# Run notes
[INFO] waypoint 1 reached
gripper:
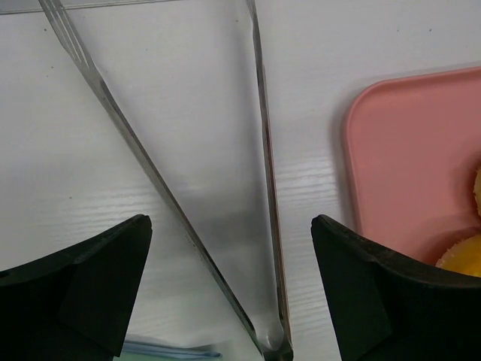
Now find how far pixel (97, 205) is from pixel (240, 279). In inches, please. 4.1 inches
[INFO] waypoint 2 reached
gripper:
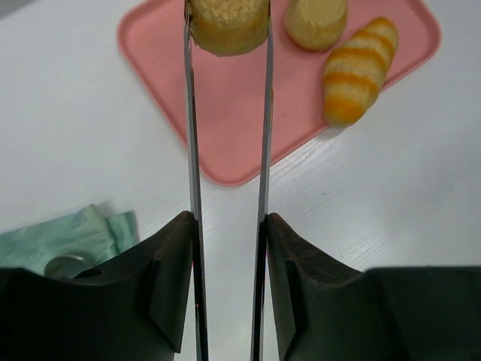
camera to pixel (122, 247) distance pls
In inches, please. 11.6 inches
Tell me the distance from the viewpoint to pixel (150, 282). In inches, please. 3.0 inches
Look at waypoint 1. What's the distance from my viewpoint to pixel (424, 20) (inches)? 8.1 inches
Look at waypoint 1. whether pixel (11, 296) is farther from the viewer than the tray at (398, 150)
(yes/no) No
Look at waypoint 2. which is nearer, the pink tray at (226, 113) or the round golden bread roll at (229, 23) The round golden bread roll
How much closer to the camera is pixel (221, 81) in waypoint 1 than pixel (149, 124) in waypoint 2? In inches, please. 4.5 inches
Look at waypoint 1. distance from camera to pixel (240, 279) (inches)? 7.7 inches
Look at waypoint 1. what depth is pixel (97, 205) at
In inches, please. 7.4 inches
